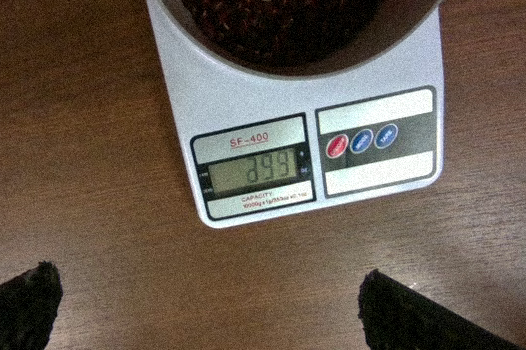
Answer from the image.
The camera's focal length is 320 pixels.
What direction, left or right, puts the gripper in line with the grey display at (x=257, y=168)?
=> The answer is right.
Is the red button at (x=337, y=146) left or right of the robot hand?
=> Hmm, right.
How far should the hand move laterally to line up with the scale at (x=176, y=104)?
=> 0.9 inches to the left or so.
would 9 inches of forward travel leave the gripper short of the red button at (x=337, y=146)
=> No.
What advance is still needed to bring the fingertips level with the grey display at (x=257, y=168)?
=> Roughly 4.1 inches ahead of the tips.
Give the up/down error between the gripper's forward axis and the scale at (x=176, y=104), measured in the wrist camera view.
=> Target offset 1.1 inches up.
